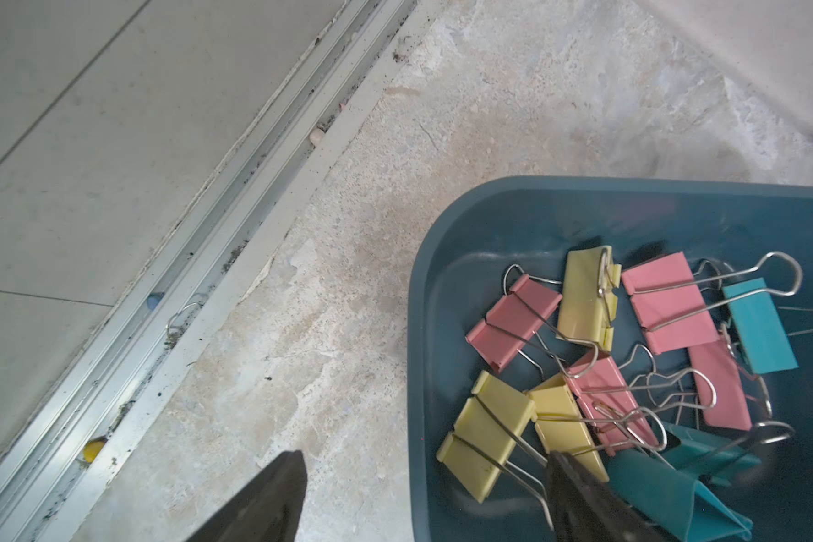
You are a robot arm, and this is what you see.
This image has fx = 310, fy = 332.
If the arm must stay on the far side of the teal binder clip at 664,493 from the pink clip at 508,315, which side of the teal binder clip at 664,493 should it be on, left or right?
right
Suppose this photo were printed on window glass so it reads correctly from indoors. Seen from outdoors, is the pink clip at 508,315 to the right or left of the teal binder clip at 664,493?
right
